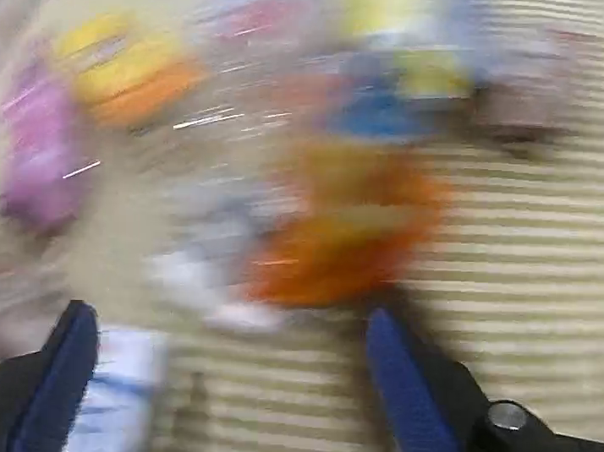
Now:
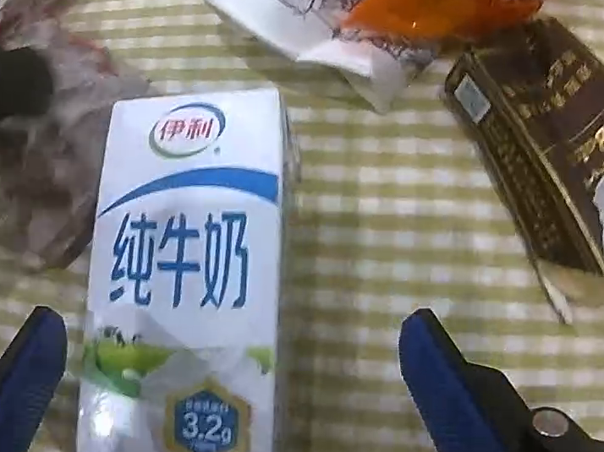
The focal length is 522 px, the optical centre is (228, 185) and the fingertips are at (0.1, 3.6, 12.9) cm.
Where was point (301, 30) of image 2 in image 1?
[215, 296]
